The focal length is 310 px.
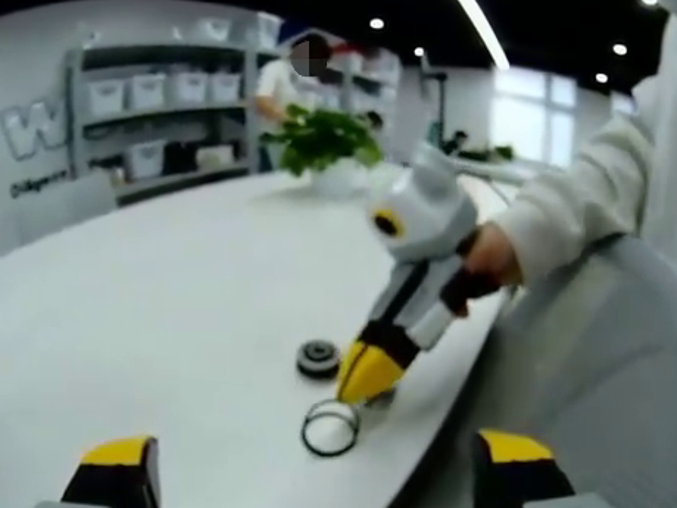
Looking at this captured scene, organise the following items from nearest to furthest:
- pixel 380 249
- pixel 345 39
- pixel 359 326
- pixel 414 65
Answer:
1. pixel 359 326
2. pixel 380 249
3. pixel 345 39
4. pixel 414 65

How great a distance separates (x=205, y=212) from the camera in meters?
0.824

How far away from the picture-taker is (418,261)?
25.3 cm

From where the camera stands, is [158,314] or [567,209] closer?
[567,209]

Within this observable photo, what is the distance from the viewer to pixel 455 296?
0.210m

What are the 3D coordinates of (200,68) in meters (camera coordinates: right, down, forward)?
(-1.193, -1.761, 2.320)

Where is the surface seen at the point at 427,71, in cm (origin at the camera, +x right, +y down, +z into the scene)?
(69.6, -139.9, 202.7)

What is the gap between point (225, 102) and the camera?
214.2 cm

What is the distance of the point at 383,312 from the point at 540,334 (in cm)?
17.5

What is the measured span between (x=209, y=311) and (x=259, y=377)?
14.2cm

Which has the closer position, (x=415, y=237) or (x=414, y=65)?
(x=415, y=237)

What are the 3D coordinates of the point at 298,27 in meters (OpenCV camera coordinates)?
(-0.413, -2.876, 3.160)

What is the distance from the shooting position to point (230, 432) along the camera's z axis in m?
0.209

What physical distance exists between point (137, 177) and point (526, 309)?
2.521 metres

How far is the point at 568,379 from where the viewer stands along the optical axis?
17.5 cm

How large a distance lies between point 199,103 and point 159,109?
1.046 ft

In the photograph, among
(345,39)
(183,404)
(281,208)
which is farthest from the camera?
(345,39)

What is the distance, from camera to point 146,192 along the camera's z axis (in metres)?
2.333

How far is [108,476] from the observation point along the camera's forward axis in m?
0.055

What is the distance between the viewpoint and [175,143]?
7.043ft

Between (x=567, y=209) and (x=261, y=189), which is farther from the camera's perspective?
(x=261, y=189)

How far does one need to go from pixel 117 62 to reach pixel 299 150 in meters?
2.138

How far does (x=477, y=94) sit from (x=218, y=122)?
4.041 m
